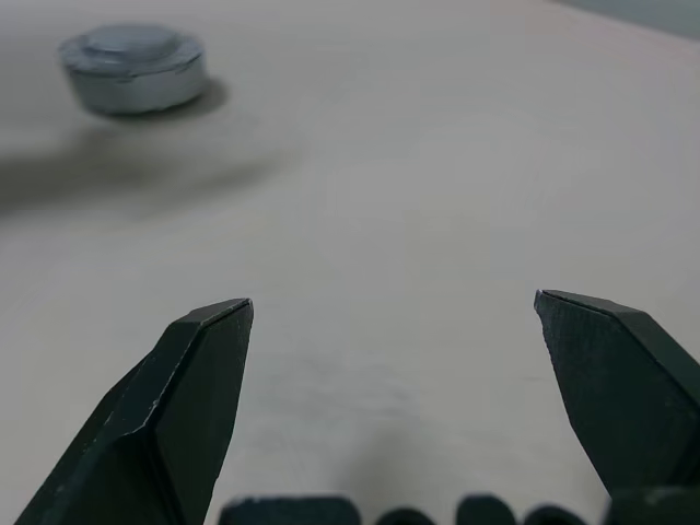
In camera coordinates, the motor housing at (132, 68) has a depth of 26 centimetres.
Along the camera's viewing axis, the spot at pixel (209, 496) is 7 centimetres out.
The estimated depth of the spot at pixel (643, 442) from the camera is 7 centimetres.
